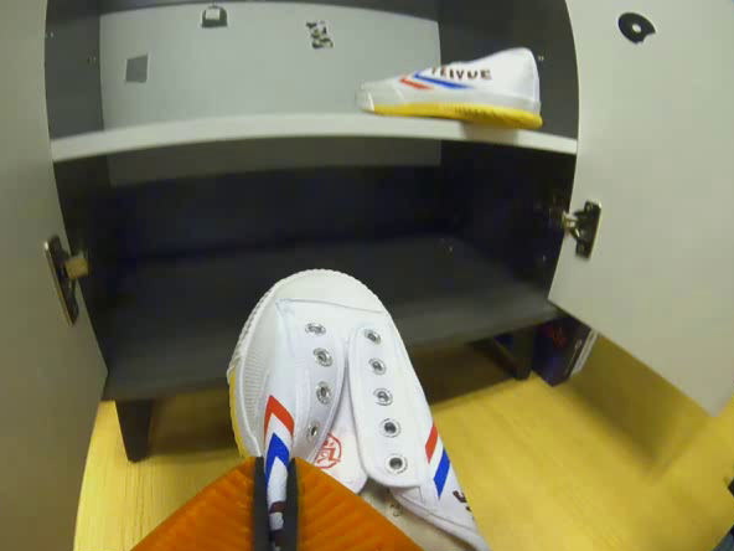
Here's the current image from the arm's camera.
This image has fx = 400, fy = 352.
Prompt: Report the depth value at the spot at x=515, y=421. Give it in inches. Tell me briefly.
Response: Depth: 14.6 in.

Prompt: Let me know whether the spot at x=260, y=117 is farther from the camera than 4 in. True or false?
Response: True.

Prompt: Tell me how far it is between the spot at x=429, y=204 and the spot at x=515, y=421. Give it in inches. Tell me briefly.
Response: Looks like 14.9 in.

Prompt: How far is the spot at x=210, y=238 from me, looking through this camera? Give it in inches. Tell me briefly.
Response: Looks like 19.1 in.

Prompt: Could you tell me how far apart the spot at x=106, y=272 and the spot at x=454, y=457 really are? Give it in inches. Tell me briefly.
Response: Around 15.6 in, point to point.

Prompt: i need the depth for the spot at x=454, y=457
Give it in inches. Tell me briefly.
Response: The spot at x=454, y=457 sits about 12.8 in away.

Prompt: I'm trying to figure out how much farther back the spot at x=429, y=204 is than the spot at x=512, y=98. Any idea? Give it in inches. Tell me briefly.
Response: Around 13.9 in, I think.

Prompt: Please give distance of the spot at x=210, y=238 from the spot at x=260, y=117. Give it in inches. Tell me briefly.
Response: I get 12.0 in.

